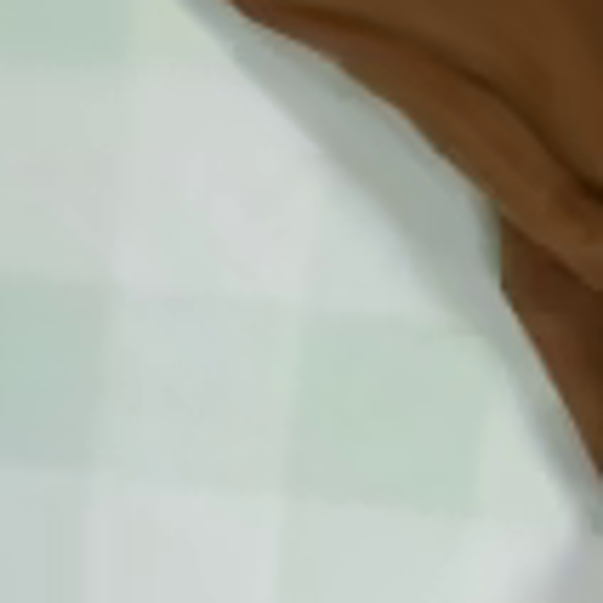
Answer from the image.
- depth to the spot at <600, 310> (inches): 10.3
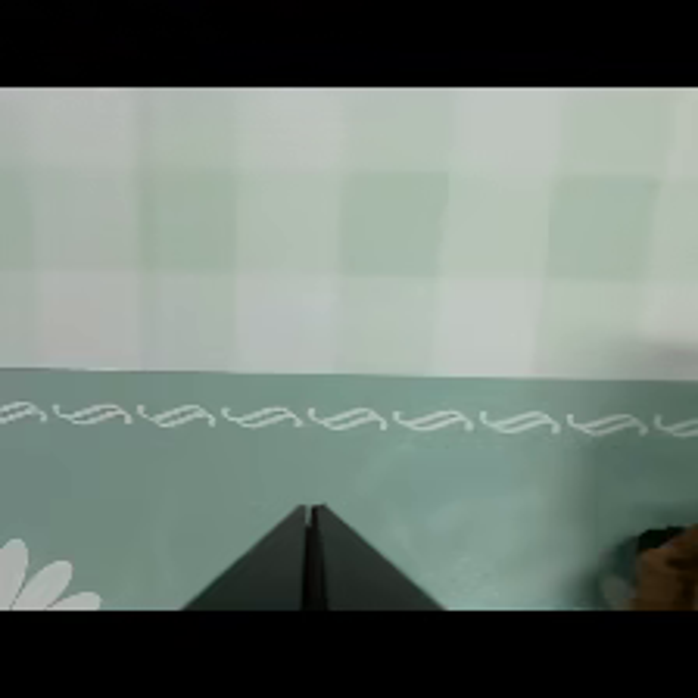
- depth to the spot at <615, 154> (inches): 10.6
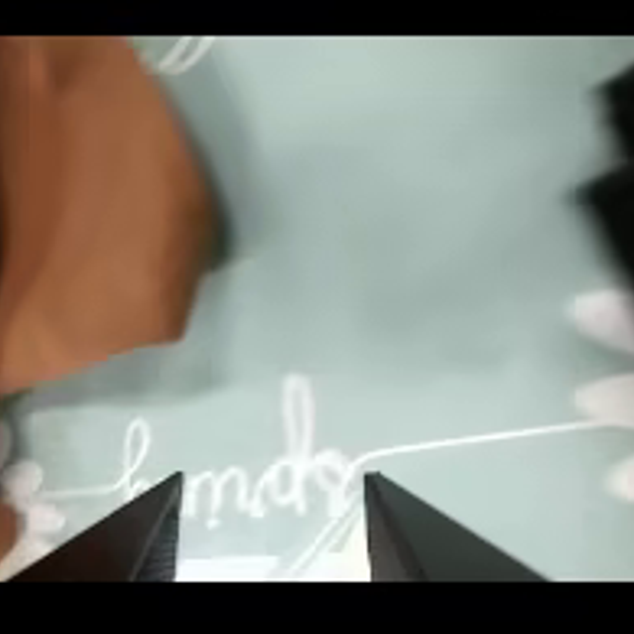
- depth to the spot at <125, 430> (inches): 10.1
